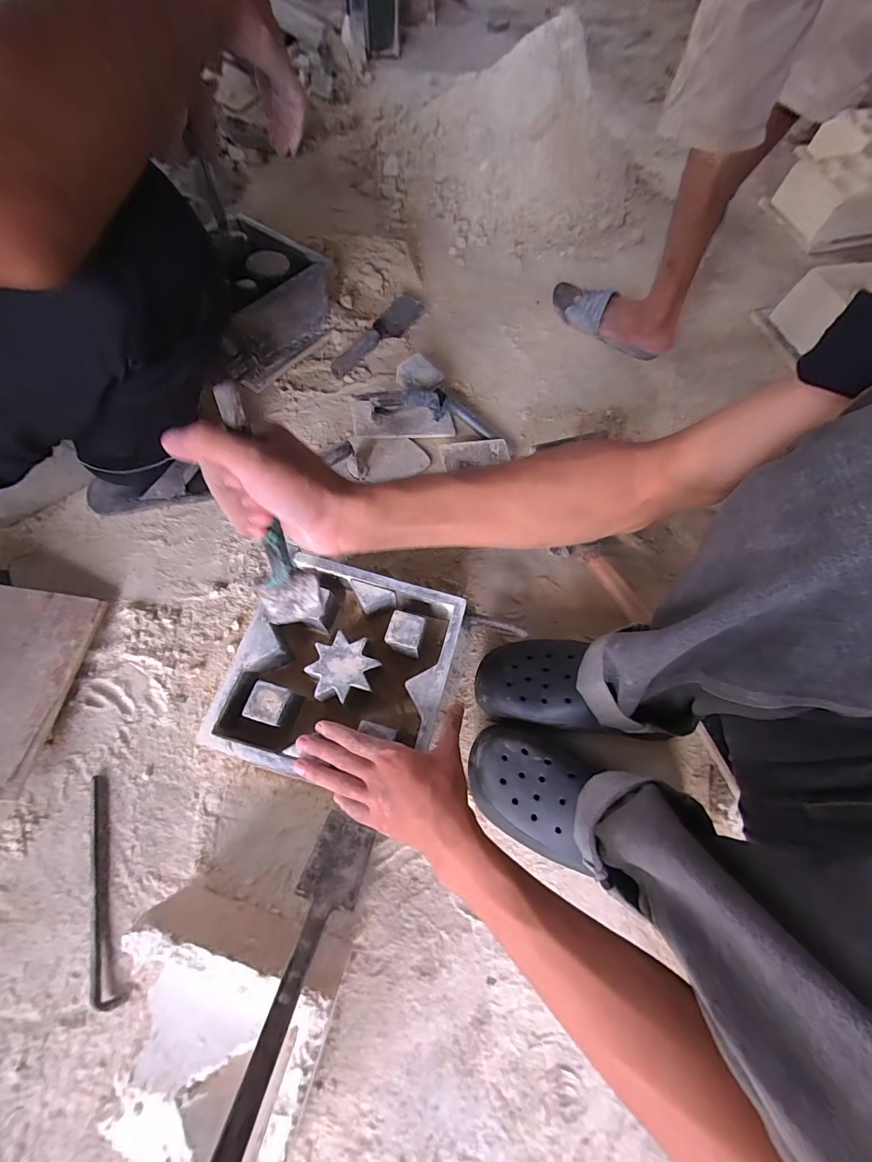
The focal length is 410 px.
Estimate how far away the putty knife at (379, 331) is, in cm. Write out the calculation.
Edge pixels: (338, 378), (419, 298)
True span across the line of sight ≈ 22.6 cm
Span in the image = √((419 - 338)² + (378 - 298)²) = 114 px
Depth = focal length × true span / span in the image = 410 × 22.6 / 114 = 81.3 cm
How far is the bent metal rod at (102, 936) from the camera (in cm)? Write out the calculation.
Edge pixels: (107, 775), (105, 1011)
True span across the line of sight ≈ 26.5 cm
Span in the image = √((107 - 105)² + (1011 - 775)²) = 236 px
Depth = focal length × true span / span in the image = 410 × 26.5 / 236 = 46.0 cm
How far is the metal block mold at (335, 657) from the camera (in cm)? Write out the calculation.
Edge pixels: (238, 648), (441, 706)
True span across the line of sight ≈ 24.6 cm
Span in the image = √((441 - 238)² + (706 - 648)²) = 211 px
Depth = focal length × true span / span in the image = 410 × 24.6 / 211 = 47.8 cm
